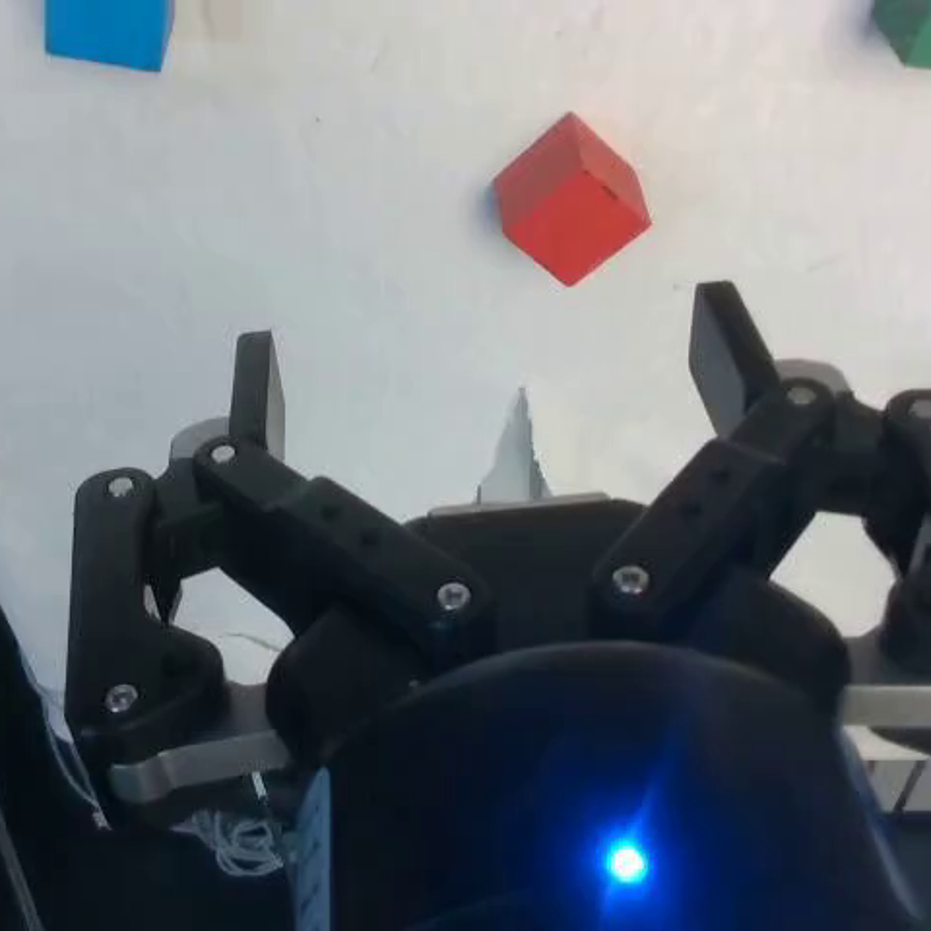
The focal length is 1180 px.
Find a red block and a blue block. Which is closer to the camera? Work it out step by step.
Red block: pixel (573, 204), depth ≈ 54.0 cm
Blue block: pixel (125, 33), depth ≈ 49.1 cm
Compare the depths: 49.1 < 54.0
Answer: blue block
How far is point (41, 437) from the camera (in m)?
0.729
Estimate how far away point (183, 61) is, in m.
0.550
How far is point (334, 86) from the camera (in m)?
0.557
